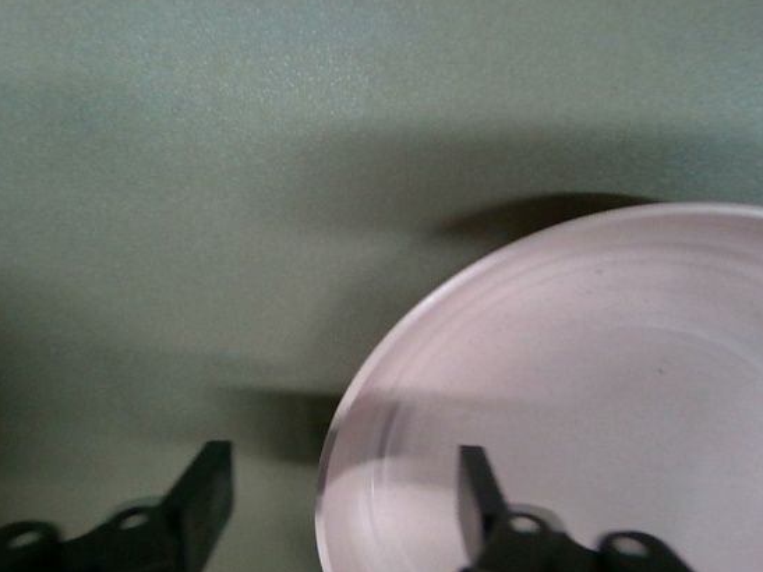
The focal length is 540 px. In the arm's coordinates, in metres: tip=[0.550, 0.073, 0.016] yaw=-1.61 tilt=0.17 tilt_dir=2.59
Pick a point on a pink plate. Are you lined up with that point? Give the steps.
Pink plate: at (626, 356)
Going straight down, the gripper lands at: (347, 474)
Error right in the picture ≈ 0.086 m
Error up in the picture ≈ 0.037 m
Picture right, in the arm's axes = (cos(yaw), sin(yaw)) = (cos(-1.61), sin(-1.61)) = (-0.039, -0.999)
Picture up, in the arm's axes = (-sin(yaw), cos(yaw)) = (0.999, -0.039)
Move = error right * picture right + error up * picture up = 0.086 * (-0.039, -0.999) + 0.037 * (0.999, -0.039) = (0.034, -0.087) m
Goal = tip + move = (0.550, 0.073) + (0.034, -0.087) = (0.584, -0.014) m
Distance to move = sqrt(0.034^2 + (-0.087)^2) = 0.093 m
Lined up (within 0.02 m)? 0.093 >= 0.02, so no
